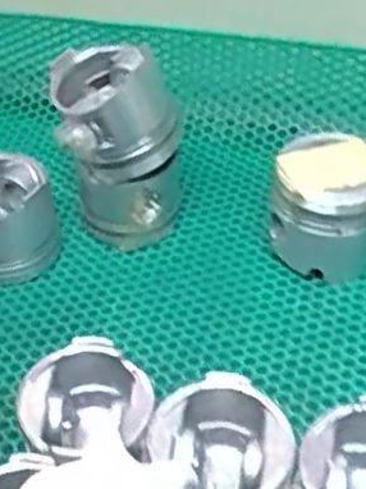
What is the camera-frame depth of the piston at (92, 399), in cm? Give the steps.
Edges: (16, 400), (155, 400)
True size across the view ≈ 10.0 cm
Size in the image = 155 - 16 = 139 px
Focal length ≈ 840 px
Depth = focal length × true size / size in the image = 840 × 10.0 / 139 = 60.4 cm
